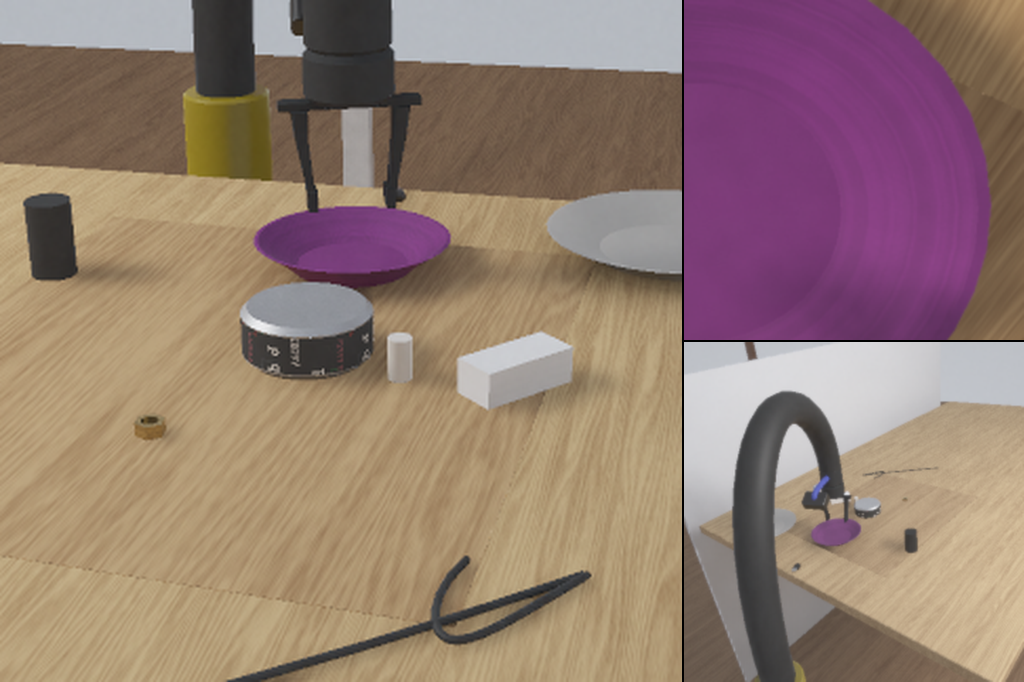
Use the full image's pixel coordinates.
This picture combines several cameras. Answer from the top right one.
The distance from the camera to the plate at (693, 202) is 17 cm.
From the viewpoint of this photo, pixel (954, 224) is 17 cm away.
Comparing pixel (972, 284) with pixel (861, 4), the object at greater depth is pixel (972, 284).
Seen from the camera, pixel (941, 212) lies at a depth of 17 cm.
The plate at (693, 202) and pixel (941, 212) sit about 6 cm from each other.
